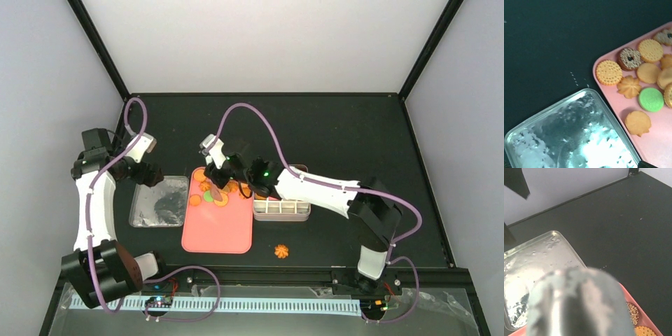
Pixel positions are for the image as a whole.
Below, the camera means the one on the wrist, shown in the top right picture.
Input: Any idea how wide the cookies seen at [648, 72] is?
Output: 3.9 centimeters
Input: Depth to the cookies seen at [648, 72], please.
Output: 28.0 centimeters
